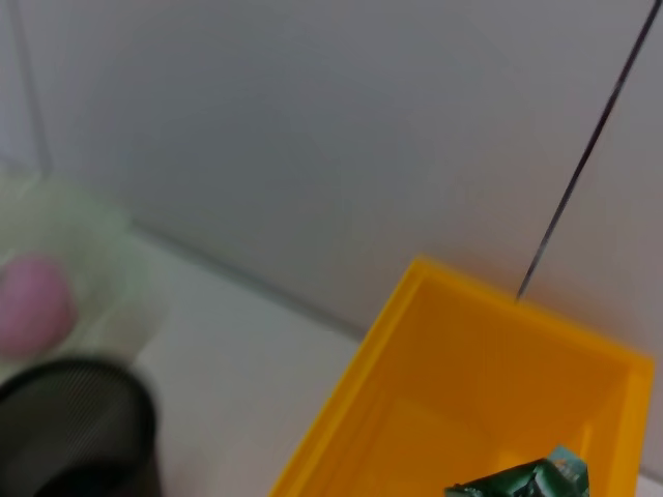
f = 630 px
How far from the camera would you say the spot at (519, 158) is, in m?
0.342 metres
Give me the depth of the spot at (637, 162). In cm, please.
31.5 centimetres
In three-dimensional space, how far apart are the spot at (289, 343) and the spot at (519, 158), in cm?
21.6 centimetres
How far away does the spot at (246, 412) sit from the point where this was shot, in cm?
41.8 centimetres
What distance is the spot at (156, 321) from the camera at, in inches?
18.2 inches
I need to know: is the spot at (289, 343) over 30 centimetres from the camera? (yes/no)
yes
